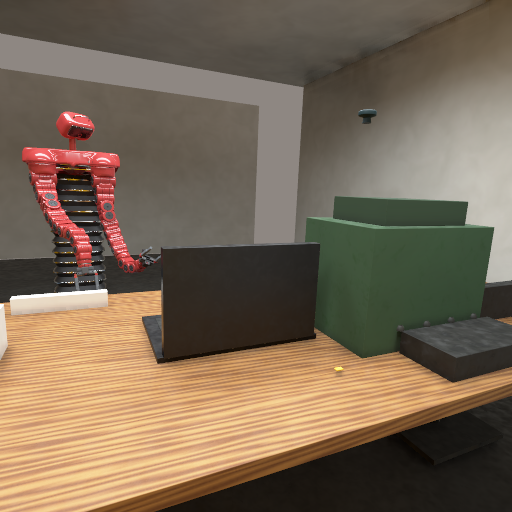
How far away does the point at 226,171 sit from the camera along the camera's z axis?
24.776ft

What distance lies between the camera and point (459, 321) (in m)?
1.48

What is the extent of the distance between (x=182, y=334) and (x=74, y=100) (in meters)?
6.49

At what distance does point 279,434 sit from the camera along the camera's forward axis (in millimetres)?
889

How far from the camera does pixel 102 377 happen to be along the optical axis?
111.7 centimetres

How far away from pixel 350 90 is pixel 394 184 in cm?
155.7

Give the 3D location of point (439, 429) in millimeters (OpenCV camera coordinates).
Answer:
(1051, 994, 2046)

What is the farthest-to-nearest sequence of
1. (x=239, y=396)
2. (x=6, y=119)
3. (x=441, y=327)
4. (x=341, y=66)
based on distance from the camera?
1. (x=6, y=119)
2. (x=341, y=66)
3. (x=441, y=327)
4. (x=239, y=396)

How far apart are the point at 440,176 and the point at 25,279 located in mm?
5384

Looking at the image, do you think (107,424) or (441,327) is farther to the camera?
(441,327)

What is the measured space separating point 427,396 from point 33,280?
529.5 centimetres

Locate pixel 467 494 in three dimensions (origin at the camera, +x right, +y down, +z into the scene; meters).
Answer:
(0.995, 1.122, 1.680)

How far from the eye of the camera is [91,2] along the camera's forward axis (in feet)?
11.15

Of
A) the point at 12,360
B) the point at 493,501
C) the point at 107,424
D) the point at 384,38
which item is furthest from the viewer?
the point at 384,38

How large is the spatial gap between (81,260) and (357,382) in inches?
57.82

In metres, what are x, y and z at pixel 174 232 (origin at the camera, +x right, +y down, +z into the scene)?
(-1.674, -0.483, 7.340)

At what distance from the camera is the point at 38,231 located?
634.6cm

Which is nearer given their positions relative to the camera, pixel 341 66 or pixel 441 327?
pixel 441 327

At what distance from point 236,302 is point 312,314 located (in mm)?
339

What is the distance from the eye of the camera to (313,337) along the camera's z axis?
1.47 m

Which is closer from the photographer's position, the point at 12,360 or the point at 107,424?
the point at 107,424

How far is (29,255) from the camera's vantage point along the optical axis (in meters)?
6.36

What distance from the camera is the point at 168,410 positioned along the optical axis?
96.6 cm
